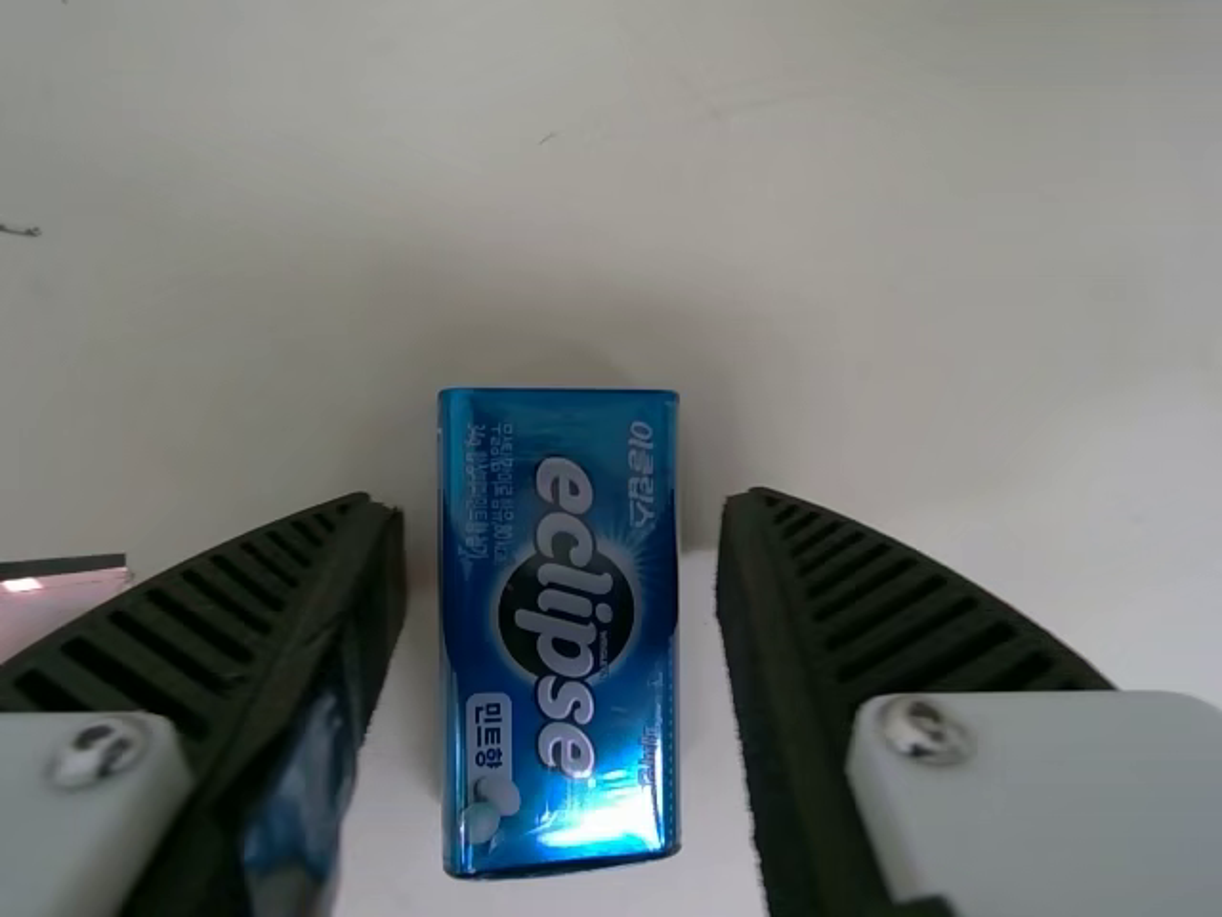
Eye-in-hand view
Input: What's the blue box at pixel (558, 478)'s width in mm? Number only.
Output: 38
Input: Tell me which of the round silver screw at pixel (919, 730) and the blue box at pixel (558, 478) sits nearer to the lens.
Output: round silver screw
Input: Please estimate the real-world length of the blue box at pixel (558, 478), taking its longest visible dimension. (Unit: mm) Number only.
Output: 77
